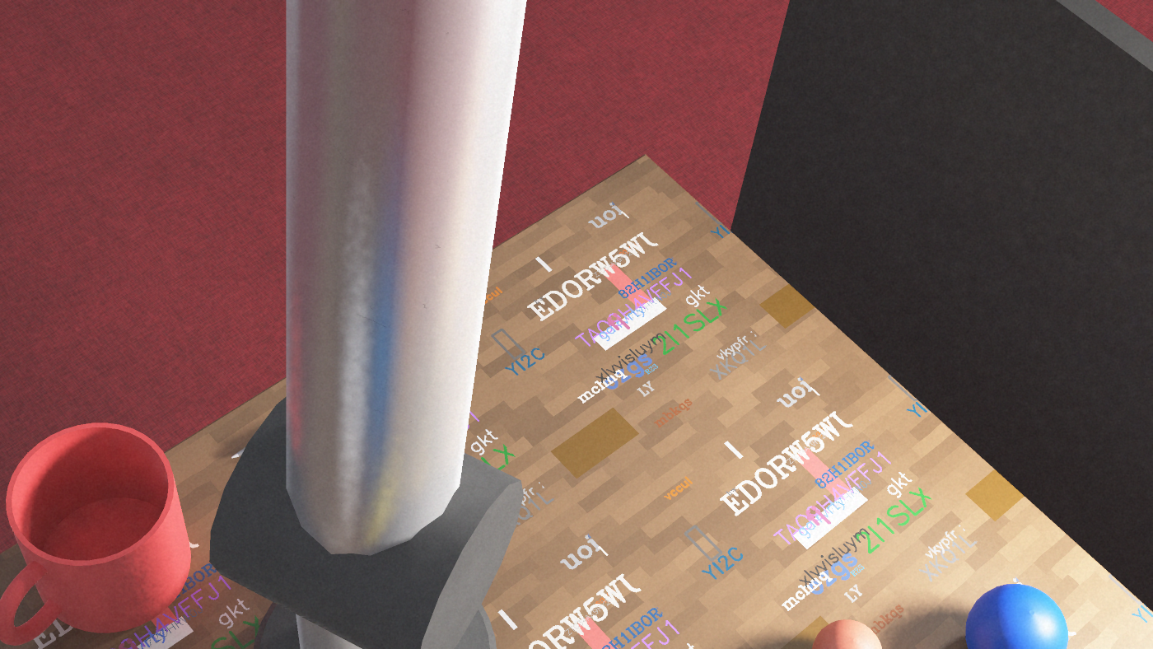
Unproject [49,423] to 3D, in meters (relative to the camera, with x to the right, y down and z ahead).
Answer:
(-0.563, 0.106, 1.734)

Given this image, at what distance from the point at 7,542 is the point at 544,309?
841 mm

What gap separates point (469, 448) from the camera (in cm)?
99.9

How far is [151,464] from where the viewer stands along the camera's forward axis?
0.906 meters

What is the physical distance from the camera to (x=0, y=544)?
1648mm

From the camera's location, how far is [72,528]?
37.03 inches

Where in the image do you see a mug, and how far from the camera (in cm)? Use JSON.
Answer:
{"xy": [91, 518], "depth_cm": 94.5}

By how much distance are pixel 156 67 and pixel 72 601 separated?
1.282 meters

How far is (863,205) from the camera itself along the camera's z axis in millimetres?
1224

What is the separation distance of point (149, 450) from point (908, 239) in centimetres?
58.8

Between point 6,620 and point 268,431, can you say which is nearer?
point 268,431

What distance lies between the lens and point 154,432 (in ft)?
5.702

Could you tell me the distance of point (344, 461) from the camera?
659mm

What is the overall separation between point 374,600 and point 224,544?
76mm

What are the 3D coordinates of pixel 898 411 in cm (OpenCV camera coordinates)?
(20.7, 5.6, 104.1)

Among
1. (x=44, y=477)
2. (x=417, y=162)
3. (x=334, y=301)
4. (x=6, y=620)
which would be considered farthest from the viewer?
(x=44, y=477)

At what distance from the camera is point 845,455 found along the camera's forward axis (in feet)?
3.342
